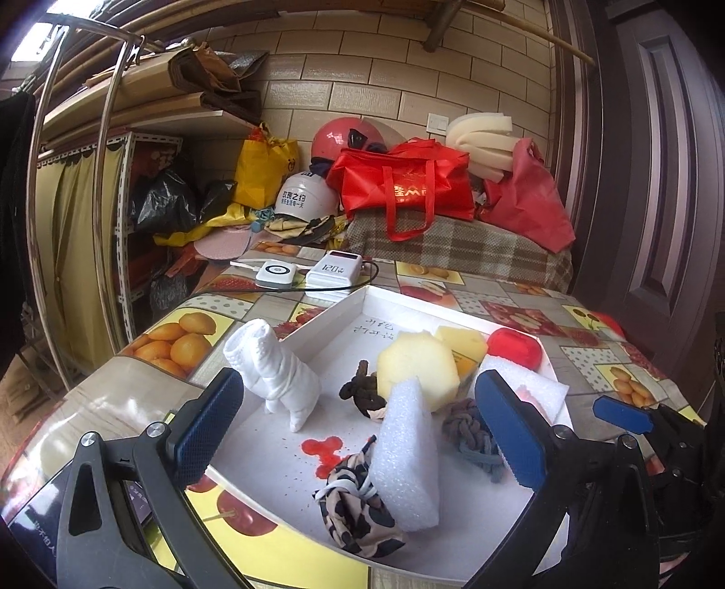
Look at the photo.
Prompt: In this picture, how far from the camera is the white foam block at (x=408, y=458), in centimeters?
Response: approximately 10.3 centimeters

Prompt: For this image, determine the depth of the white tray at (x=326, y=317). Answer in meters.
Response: approximately 0.290 meters

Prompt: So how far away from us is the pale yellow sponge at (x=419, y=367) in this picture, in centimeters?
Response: approximately 19.8 centimeters

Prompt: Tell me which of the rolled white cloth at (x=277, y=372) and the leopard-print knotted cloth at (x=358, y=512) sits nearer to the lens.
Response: the leopard-print knotted cloth

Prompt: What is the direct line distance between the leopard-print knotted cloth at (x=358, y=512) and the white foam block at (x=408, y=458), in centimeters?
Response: approximately 4.0 centimeters

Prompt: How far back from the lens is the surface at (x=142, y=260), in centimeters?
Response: approximately 79.1 centimeters

